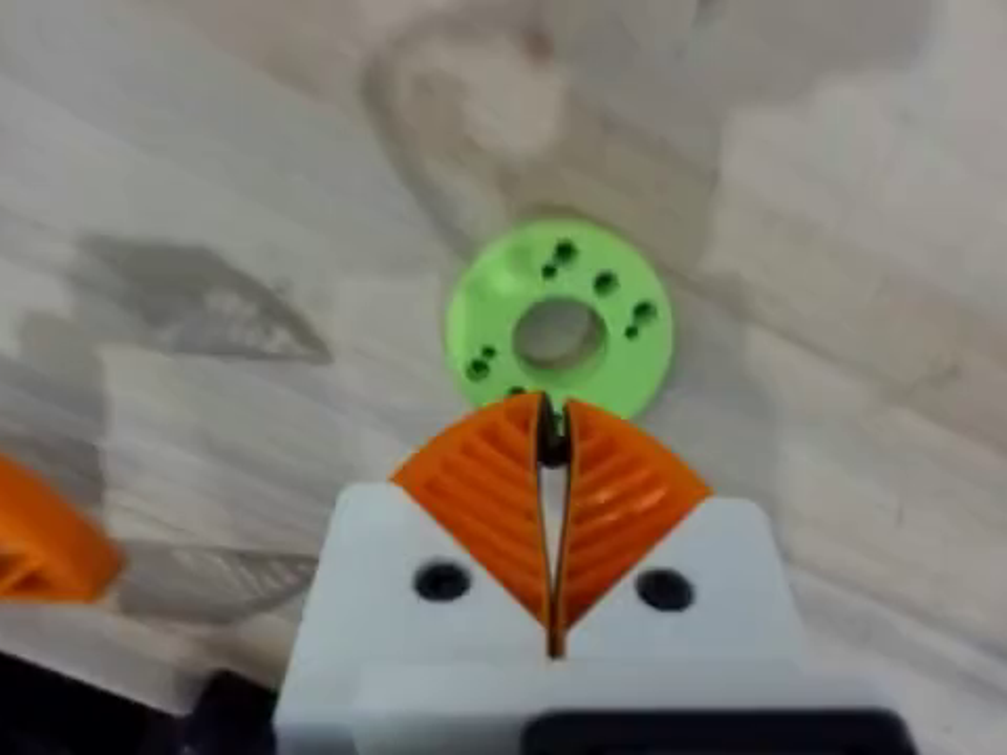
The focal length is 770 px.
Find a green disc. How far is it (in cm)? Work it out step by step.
Position in the image: (559, 261)
Endpoints: (450, 305), (671, 324)
Size in pixels = sqrt((671 - 450)^2 + (324 - 305)^2) = 222 px
True size ≈ 8.6 cm
Distance from the camera = focal length * true size / size in pixels = 770 * 8.6 / 222 = 29.8 cm
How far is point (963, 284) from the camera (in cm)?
31.1
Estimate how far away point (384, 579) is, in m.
0.14
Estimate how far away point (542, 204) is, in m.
0.30
